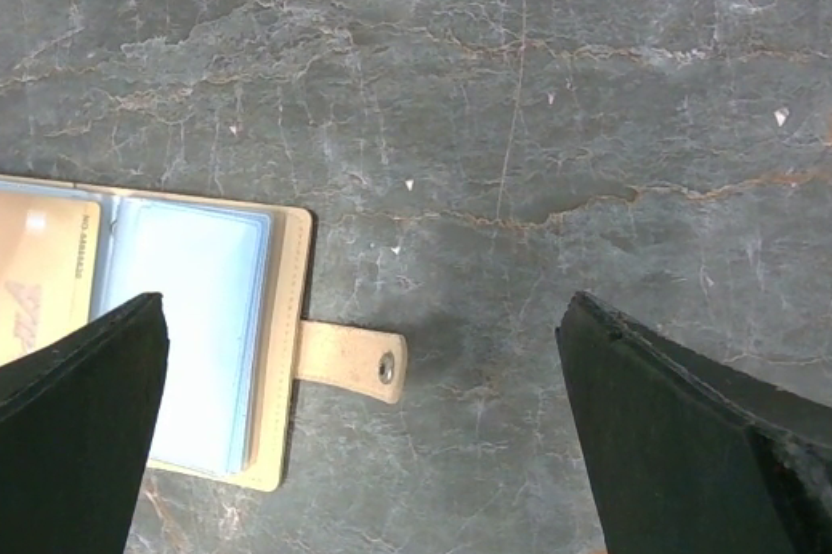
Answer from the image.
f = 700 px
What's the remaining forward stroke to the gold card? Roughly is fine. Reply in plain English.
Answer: The fingertips would draw level with the gold card after a forward move of 9 cm.
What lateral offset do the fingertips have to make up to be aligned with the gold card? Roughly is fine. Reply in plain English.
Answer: Measured left/right from the fingertips, the gold card sits 13 cm to the left.
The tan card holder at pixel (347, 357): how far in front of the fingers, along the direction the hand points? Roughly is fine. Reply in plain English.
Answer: The gripper's remaining advance to be level with the tan card holder is 4 cm.
